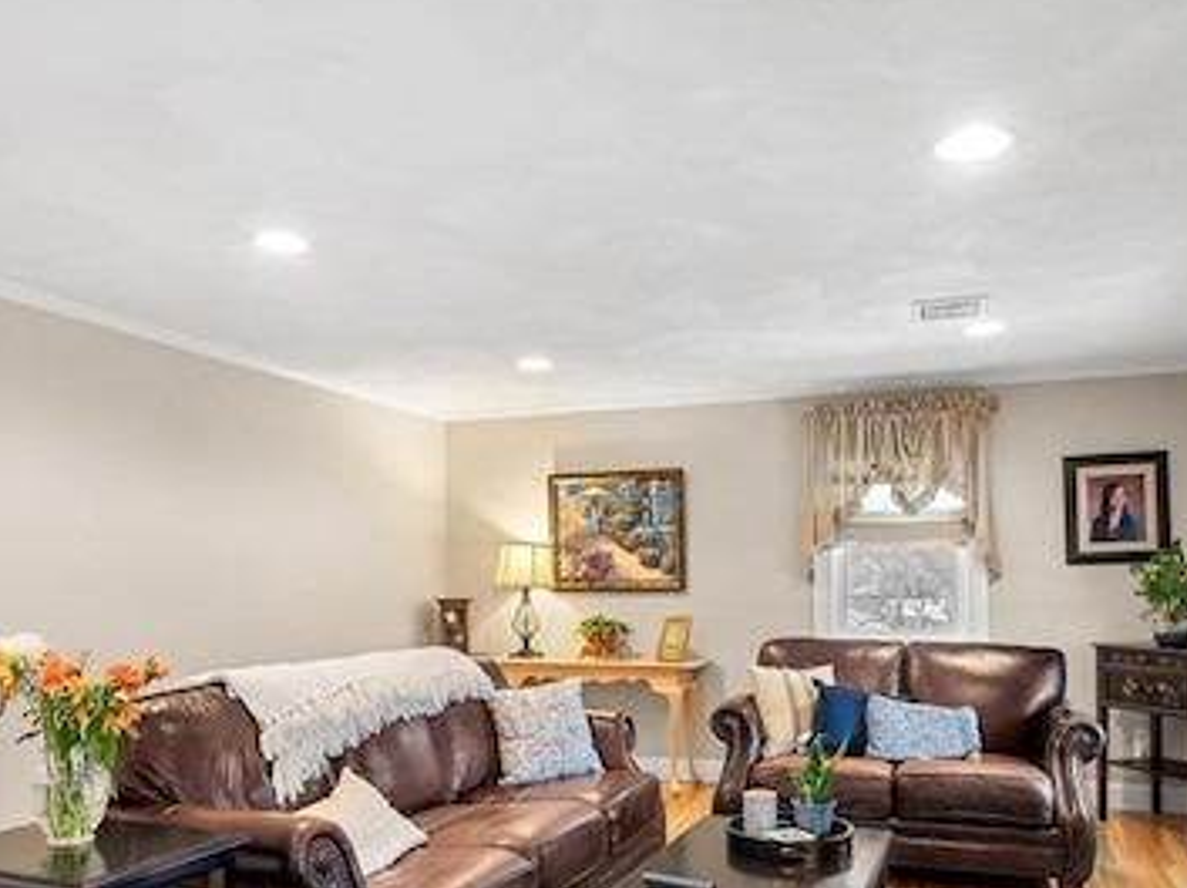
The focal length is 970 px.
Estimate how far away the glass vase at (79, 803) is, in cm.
227.7
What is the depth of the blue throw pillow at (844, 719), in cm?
431.2
